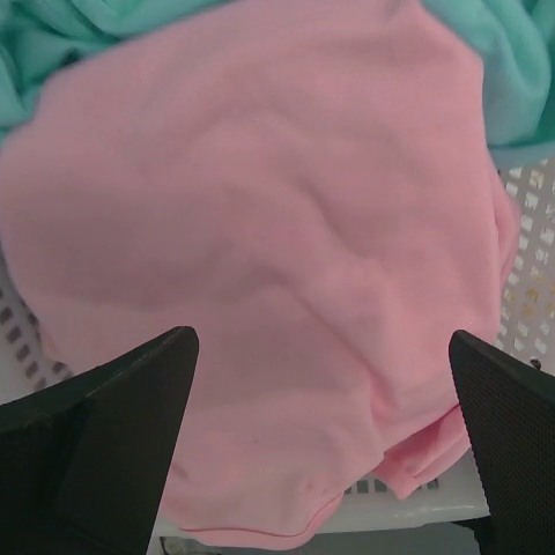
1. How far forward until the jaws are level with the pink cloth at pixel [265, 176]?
5.1 centimetres or so.
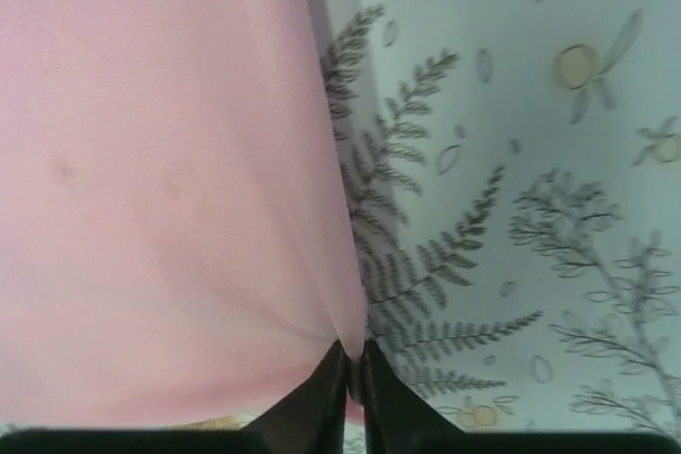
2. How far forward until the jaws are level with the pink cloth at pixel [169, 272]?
2.1 centimetres or so.
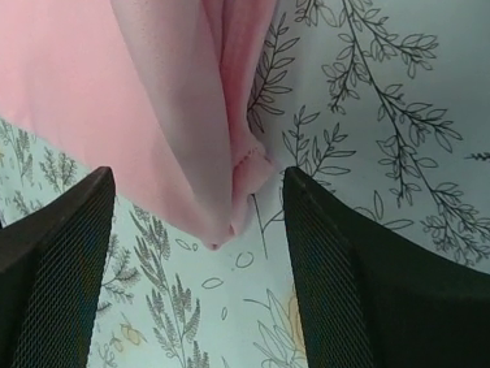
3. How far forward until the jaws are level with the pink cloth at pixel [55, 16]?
5.7 centimetres or so.
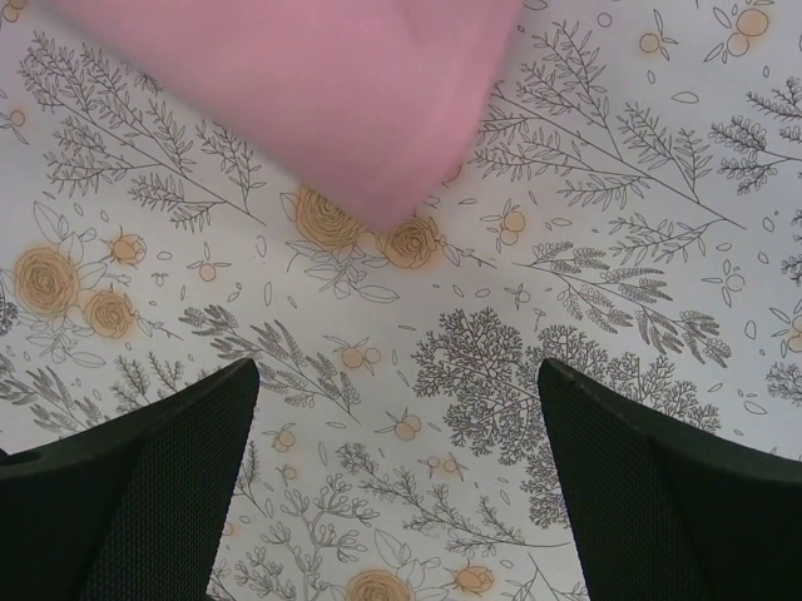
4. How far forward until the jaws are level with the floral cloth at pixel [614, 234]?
9.4 centimetres or so.
